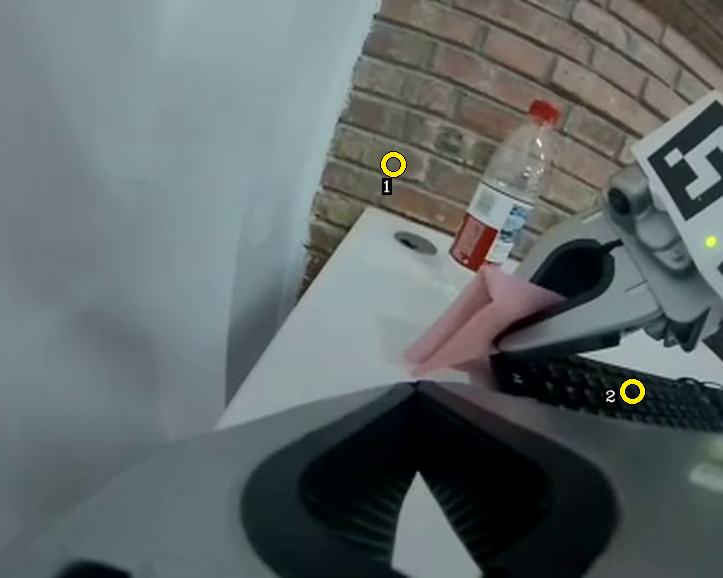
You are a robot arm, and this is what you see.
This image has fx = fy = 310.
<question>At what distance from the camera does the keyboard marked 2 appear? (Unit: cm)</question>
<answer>About 21.0 centimeters.</answer>
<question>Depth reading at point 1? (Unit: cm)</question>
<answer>Its depth is about 47.9 centimeters.</answer>
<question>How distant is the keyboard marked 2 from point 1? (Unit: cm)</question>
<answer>Around 44.8 centimeters, point to point.</answer>
